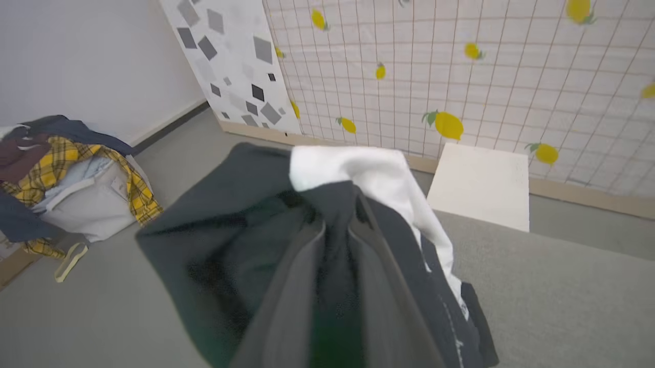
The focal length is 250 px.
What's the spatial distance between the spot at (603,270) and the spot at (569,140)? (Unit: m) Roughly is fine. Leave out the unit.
0.49
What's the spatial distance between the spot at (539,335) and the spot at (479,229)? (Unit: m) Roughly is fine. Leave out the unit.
0.12
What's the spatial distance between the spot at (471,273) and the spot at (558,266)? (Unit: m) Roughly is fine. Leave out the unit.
0.09
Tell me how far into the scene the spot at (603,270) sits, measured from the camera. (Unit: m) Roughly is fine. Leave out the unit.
0.24
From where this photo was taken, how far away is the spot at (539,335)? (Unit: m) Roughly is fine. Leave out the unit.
0.21
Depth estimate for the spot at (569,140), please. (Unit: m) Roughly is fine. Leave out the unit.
0.58
